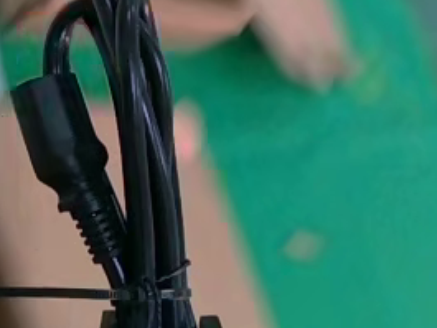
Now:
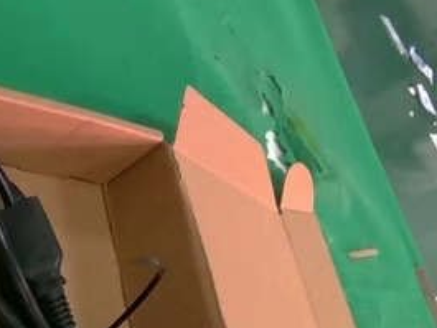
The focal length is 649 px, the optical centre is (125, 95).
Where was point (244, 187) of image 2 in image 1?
out of view
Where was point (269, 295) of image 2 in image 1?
out of view
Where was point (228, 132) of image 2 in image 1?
out of view
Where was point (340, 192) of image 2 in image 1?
out of view
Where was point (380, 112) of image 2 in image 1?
out of view
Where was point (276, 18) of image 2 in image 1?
out of view
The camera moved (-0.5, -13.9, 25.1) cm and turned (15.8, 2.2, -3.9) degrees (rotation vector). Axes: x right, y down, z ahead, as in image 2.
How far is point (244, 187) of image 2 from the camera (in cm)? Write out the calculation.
Same point in image 1: out of view, so can't triangulate
Depth by eye ≈ 42.0 cm
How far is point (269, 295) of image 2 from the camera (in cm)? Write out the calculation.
Same point in image 1: out of view, so can't triangulate
Depth by eye ≈ 37.0 cm
